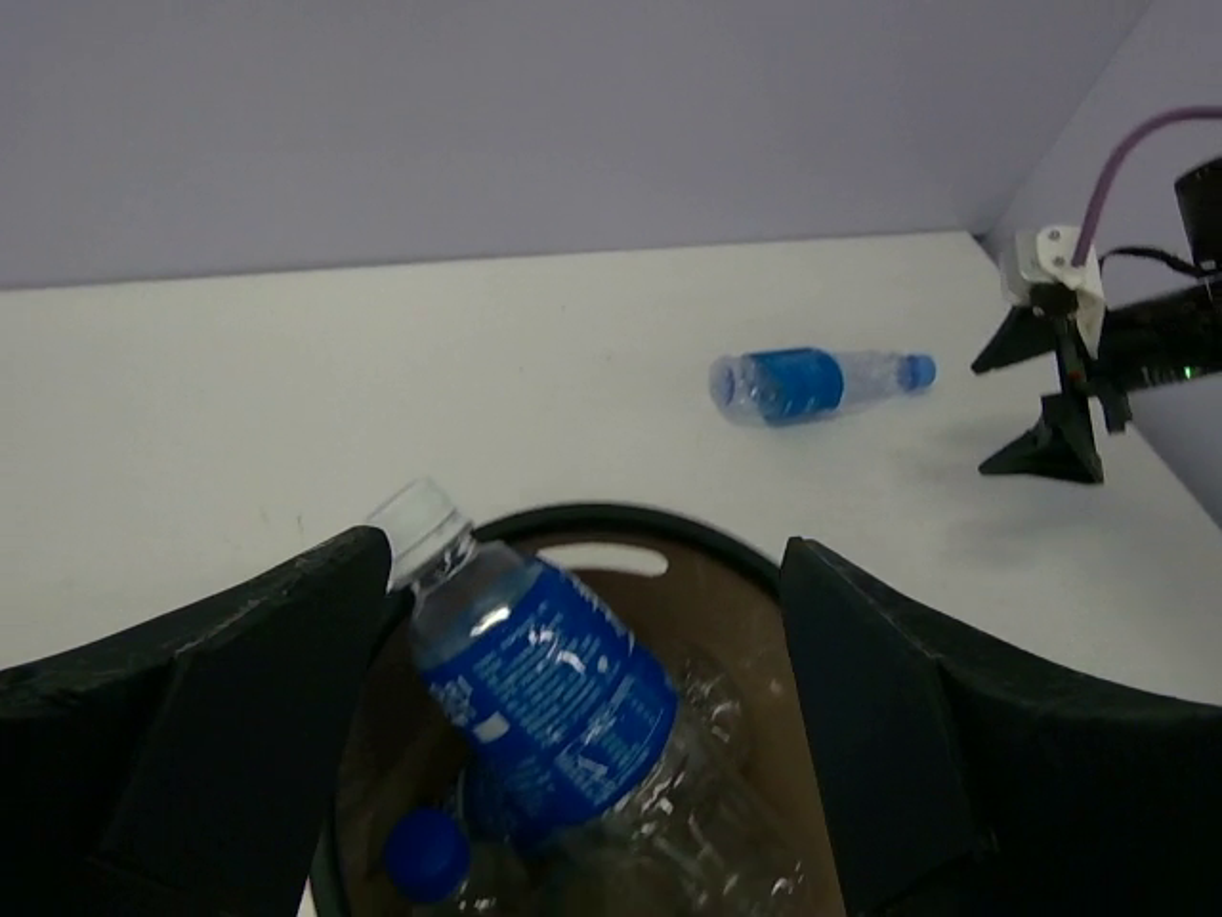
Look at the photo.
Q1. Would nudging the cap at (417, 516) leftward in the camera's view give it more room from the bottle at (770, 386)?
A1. Yes

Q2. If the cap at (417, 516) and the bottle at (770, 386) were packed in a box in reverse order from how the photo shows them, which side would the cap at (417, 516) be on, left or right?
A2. Right

